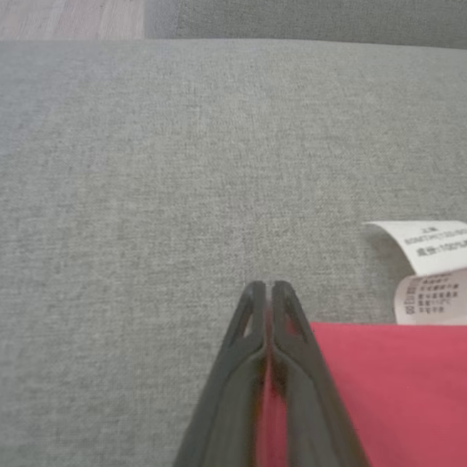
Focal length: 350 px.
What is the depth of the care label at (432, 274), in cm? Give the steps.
Actual size ~ 3.4 cm
Edge pixels: (432, 221), (432, 324)
Apparent size = 324 - 221 = 103 px
Distance = focal length * actual size / apparent size = 350 * 3.4 / 103 = 11.6 cm
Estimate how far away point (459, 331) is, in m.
0.108
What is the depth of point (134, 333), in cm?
10.0
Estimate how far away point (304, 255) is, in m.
0.115
